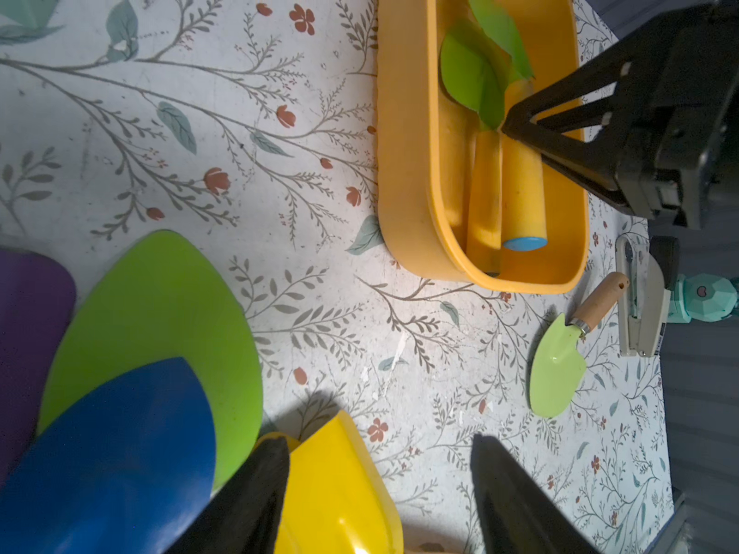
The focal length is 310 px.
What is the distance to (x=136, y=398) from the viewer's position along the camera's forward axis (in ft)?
0.37

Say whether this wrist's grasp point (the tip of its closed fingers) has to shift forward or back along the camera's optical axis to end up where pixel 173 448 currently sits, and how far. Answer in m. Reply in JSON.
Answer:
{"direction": "forward", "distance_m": 0.018}

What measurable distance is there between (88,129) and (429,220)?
14.8cm

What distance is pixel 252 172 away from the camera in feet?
0.53

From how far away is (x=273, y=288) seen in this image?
163 millimetres

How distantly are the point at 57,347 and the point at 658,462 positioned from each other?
2.222 ft

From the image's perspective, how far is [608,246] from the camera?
410 millimetres

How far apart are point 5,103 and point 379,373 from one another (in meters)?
0.20

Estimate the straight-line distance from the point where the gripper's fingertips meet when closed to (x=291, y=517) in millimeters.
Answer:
73

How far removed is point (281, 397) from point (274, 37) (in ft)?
0.61

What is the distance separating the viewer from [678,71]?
5.31 inches

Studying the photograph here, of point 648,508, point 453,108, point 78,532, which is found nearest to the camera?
point 78,532

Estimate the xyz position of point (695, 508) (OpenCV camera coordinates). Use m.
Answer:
(0.541, 0.359, 0.504)

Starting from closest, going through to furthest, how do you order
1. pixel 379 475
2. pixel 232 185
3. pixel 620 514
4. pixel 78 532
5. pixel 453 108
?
pixel 78 532 < pixel 232 185 < pixel 379 475 < pixel 453 108 < pixel 620 514

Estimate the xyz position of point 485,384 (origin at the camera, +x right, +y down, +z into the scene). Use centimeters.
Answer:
(9.4, 8.2, 25.0)

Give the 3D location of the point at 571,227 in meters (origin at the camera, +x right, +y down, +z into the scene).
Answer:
(0.150, -0.034, 0.228)

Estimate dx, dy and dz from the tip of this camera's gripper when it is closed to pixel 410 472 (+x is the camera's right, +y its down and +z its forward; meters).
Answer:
(0.025, 0.069, 0.107)

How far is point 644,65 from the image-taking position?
5.84 inches

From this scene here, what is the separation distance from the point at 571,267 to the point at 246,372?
0.21m

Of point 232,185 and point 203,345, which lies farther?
point 232,185

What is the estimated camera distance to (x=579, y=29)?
0.41 m

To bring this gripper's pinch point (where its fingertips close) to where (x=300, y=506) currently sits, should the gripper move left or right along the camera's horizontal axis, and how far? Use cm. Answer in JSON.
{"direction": "left", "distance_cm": 3.3}

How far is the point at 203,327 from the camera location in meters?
0.13

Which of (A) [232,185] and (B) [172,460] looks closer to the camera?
(B) [172,460]

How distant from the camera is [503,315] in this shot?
271 mm

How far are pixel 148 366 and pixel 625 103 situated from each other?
23.9 cm
